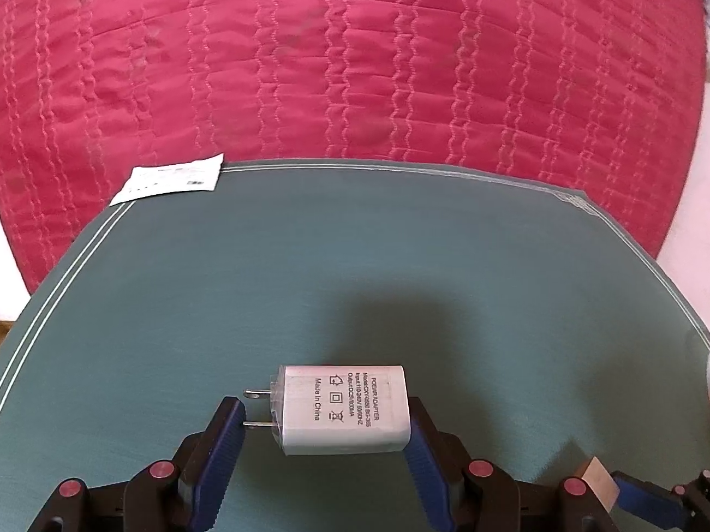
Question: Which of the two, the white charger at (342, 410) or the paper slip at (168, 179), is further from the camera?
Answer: paper slip

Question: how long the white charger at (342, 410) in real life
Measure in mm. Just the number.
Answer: 47

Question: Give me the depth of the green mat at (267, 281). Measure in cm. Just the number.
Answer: 25.0

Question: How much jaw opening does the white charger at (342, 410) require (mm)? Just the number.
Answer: 31

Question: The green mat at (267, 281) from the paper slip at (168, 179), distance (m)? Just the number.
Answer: 0.270

